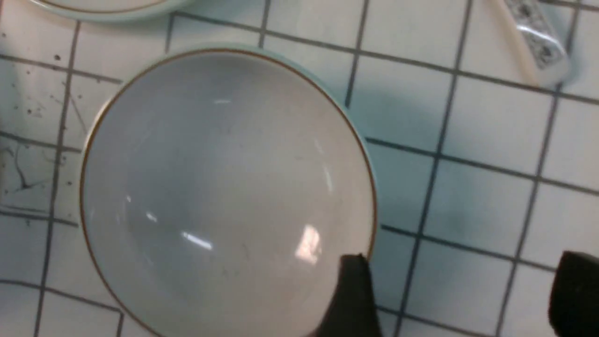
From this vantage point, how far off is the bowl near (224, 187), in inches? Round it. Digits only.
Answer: 8
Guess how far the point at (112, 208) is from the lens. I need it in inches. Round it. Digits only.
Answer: 8
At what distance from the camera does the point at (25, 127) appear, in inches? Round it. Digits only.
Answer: 9
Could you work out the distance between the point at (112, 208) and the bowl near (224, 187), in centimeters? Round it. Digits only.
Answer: 6
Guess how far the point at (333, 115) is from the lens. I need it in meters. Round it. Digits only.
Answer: 0.21
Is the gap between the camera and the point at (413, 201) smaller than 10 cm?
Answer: No.
